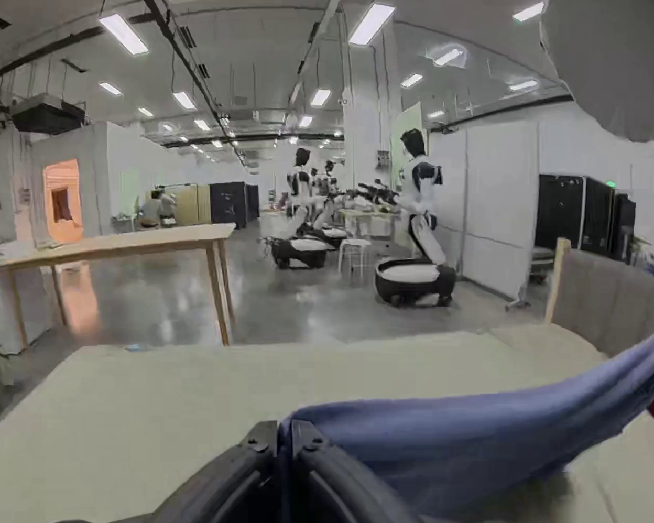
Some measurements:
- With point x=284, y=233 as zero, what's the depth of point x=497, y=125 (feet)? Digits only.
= -3.8
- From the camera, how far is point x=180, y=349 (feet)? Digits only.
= 2.9
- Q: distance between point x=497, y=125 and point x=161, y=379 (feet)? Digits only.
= 11.3
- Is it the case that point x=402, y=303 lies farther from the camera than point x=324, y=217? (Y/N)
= N
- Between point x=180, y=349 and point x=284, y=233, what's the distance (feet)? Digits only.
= 9.8
